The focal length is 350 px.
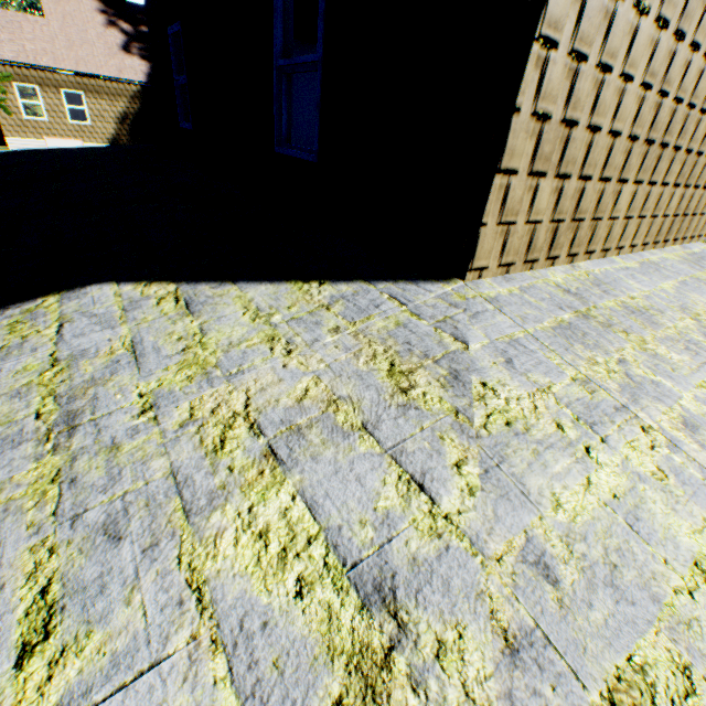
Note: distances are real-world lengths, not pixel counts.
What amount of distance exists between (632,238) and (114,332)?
4.67 meters

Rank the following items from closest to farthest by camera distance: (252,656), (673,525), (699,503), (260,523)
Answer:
(252,656) → (260,523) → (673,525) → (699,503)

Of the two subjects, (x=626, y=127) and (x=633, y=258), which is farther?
(x=633, y=258)

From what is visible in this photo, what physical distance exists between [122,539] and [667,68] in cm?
416

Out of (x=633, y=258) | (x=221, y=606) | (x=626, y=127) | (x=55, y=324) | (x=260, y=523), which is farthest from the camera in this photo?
(x=633, y=258)

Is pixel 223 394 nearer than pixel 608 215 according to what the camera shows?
Yes

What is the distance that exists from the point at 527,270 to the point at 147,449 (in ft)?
9.12

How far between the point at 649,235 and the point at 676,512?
12.1 ft

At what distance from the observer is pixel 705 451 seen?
1.62 meters

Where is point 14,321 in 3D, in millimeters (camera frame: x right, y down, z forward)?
(-2204, -205, 2301)

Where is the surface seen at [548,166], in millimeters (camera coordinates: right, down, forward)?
(1259, -1202, 2270)

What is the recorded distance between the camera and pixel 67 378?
71.1 inches

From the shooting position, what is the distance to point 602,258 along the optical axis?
3.43 meters

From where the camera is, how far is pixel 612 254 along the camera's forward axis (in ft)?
11.6

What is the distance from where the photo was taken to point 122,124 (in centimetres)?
2178

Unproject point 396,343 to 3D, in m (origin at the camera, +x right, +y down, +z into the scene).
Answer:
(0.23, -0.05, 1.89)

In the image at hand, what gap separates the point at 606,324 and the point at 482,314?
3.13 feet

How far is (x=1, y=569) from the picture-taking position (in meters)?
1.09

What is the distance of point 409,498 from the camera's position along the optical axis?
1.20 meters

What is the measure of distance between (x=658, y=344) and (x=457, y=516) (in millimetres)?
2114

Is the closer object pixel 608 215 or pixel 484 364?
pixel 484 364

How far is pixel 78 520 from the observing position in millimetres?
1208

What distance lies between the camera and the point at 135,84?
20.9 meters
